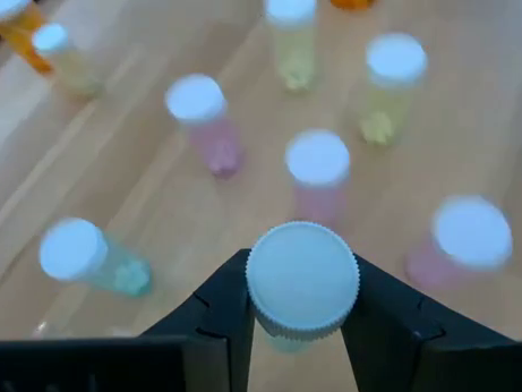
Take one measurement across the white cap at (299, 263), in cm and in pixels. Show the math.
True size ≈ 2.8 cm
Edge pixels: (289, 222), (318, 337)
Size in the image = √((318 − 289)² + (337 − 222)²) = 119 px
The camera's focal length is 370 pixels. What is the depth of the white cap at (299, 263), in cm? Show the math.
Distance from the camera = focal length × true size ÷ size in the image = 370 × 2.8 ÷ 119 = 8.7 cm
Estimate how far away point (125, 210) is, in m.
0.281
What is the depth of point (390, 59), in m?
0.171
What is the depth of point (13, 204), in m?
0.297
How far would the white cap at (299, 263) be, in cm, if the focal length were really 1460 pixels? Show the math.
Distance from the camera = focal length × true size ÷ size in the image = 1460 × 2.8 ÷ 119 = 34.4 cm
